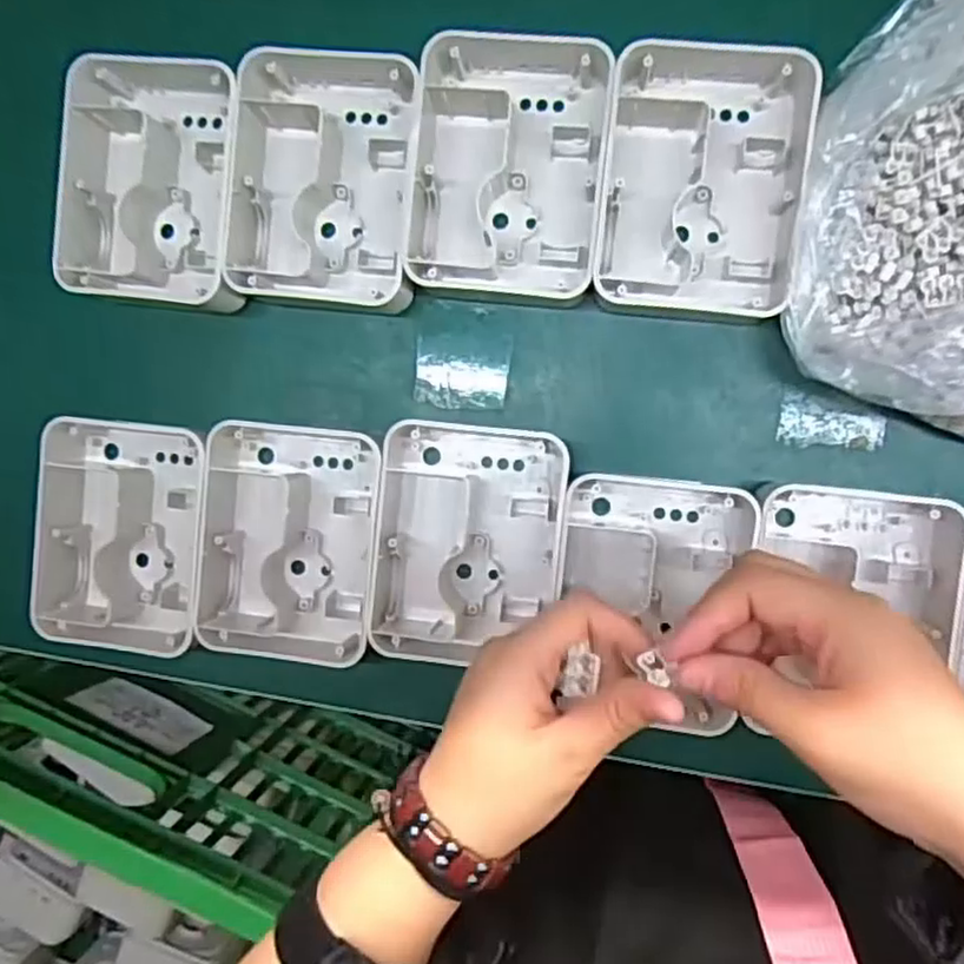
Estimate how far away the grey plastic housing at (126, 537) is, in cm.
46.5
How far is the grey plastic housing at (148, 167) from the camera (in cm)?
44.9
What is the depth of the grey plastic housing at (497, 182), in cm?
42.2
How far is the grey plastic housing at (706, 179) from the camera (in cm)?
41.3
